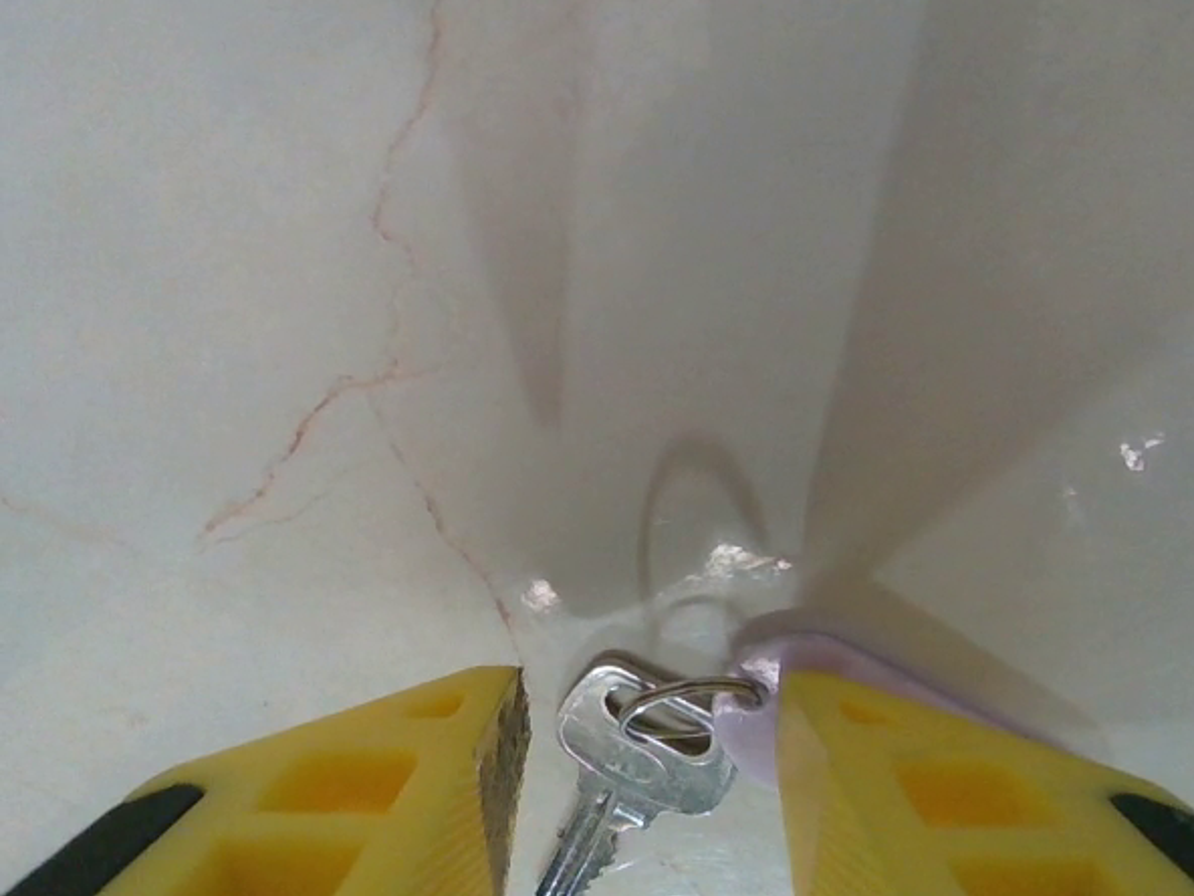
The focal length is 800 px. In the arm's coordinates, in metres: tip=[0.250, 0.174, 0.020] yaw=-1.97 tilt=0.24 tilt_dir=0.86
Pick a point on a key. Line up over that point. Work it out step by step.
Key: at (634, 777)
Going straight down, the gripper lands at: (667, 661)
Error right in the image ≈ -0.004 m
Error up in the image ≈ -0.021 m
Image right, in the arm's axes = (cos(yaw), sin(yaw)) = (cos(-1.97), sin(-1.97)) = (-0.389, -0.921)
Image up, in the arm's axes = (-sin(yaw), cos(yaw)) = (0.921, -0.389)
Move = error right × image right + error up × image up = -0.004 × (-0.389, -0.921) + (-0.021) × (0.921, -0.389) = (-0.018, 0.012) m
Target = tip + move = (0.250, 0.174) + (-0.018, 0.012) = (0.232, 0.186) m
Distance to move = √((-0.018)² + 0.012²) = 0.022 m
Lined up before the move (within 0.02 m)? 0.022 ≥ 0.02, so no
